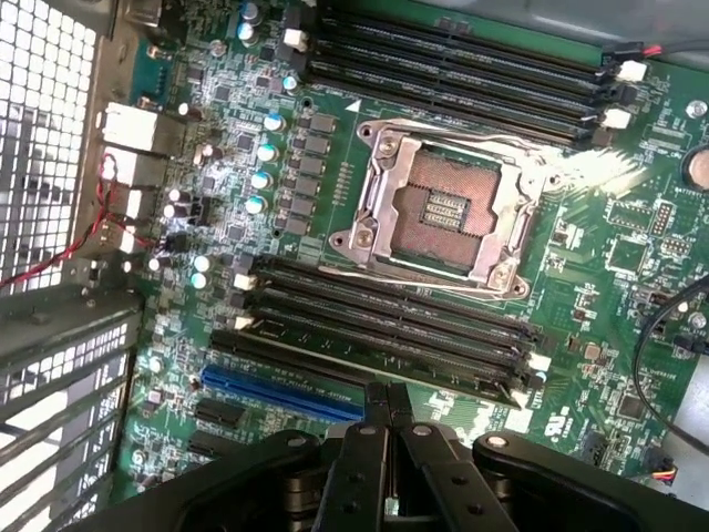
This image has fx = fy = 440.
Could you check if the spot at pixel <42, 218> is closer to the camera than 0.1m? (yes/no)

no

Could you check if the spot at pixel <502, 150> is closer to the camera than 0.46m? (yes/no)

yes

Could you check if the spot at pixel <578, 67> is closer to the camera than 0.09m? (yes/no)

no

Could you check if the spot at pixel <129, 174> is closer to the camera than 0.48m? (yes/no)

yes

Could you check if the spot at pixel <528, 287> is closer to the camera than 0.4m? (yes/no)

yes

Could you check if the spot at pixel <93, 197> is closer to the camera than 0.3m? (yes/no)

yes

